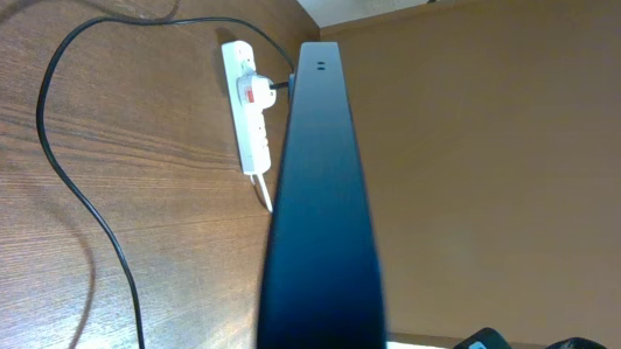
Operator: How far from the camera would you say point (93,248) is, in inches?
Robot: 14.0 in
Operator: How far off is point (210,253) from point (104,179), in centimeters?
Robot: 18.8 cm
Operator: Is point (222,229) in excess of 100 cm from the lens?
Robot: No
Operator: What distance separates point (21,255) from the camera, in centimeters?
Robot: 29.6 cm
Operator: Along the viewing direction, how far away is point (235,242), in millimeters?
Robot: 575 mm
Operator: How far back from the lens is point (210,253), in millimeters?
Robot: 515 mm
